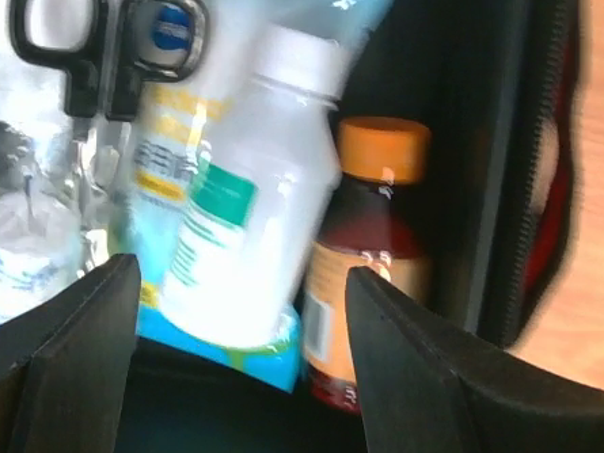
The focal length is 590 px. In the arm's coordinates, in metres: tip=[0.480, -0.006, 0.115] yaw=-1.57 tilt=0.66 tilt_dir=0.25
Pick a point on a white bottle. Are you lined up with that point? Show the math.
White bottle: pixel (266, 179)
Going straight down, the gripper lands at: (259, 237)
Gap right in the image ≈ 0.002 m
Gap up in the image ≈ 0.018 m
Image right, in the arm's axes = (cos(yaw), sin(yaw)) = (cos(-1.57), sin(-1.57)) = (0.001, -1.000)
Image up, in the arm's axes = (-sin(yaw), cos(yaw)) = (1.000, 0.001)
Move = gap right · image right + gap up · image up = 0.002 · (0.001, -1.000) + 0.018 · (1.000, 0.001) = (0.018, -0.002) m
New position = tip + move = (0.480, -0.006) + (0.018, -0.002) = (0.498, -0.008) m
Distance to move = √(0.018² + (-0.002)²) = 0.018 m
Lined up (within 0.02 m)? 0.018 < 0.02, so yes
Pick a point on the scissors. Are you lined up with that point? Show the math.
Scissors: pixel (106, 69)
Going straight down, the gripper lands at: (259, 237)
Gap right in the image ≈ -0.059 m
Gap up in the image ≈ 0.048 m
Image right, in the arm's axes = (cos(yaw), sin(yaw)) = (cos(-1.57), sin(-1.57)) = (0.001, -1.000)
Image up, in the arm's axes = (-sin(yaw), cos(yaw)) = (1.000, 0.001)
Move = gap right · image right + gap up · image up = -0.059 · (0.001, -1.000) + 0.048 · (1.000, 0.001) = (0.048, 0.059) m
New position = tip + move = (0.480, -0.006) + (0.048, 0.059) = (0.528, 0.053) m
Distance to move = √(0.048² + 0.059²) = 0.076 m
Lined up (within 0.02 m)? 0.076 ≥ 0.02, so no
